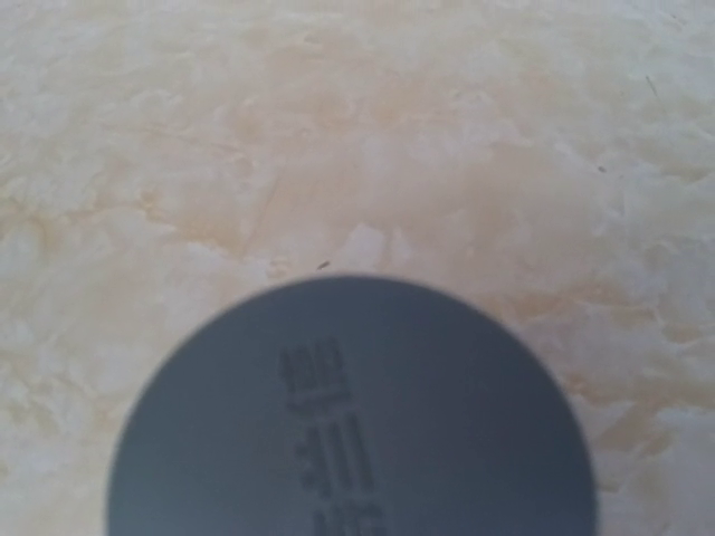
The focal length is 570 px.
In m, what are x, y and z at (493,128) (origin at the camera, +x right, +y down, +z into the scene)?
(0.056, -0.055, 0.219)

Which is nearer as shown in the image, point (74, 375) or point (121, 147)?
point (74, 375)

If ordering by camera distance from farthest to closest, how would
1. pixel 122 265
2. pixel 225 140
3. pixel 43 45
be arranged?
pixel 43 45, pixel 225 140, pixel 122 265

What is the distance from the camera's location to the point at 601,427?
0.160 metres

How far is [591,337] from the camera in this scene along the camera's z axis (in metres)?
0.175

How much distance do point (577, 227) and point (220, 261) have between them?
0.127 m

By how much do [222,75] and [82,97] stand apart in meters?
0.069

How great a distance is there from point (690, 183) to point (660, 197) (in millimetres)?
17

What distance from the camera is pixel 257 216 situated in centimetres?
20.5

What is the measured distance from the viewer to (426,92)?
0.231 m

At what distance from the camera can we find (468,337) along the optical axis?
175 millimetres

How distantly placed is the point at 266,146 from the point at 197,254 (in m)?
0.053

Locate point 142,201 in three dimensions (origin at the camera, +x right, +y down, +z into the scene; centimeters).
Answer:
(-8.1, -2.6, 21.2)

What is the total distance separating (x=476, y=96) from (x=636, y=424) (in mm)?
142

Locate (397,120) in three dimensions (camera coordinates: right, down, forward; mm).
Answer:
(18, -59, 224)

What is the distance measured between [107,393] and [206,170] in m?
0.093

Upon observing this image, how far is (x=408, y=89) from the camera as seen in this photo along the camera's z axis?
0.761ft

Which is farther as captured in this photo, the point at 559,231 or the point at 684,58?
the point at 684,58

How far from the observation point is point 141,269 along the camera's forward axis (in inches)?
7.77

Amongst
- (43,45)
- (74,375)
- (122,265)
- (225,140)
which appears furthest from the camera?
(43,45)

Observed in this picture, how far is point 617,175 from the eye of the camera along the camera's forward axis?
0.205 m

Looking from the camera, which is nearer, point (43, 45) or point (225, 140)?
point (225, 140)

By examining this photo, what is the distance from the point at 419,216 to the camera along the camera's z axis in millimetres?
201
